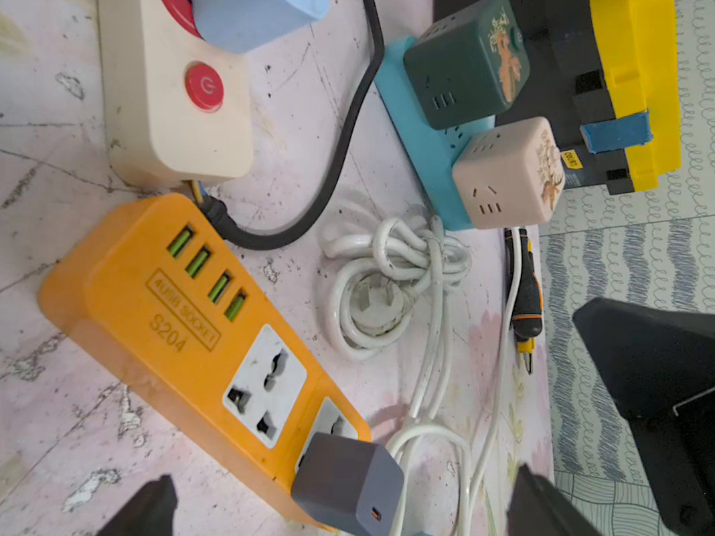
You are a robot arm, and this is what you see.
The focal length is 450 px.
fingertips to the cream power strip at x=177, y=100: 0.132 m.
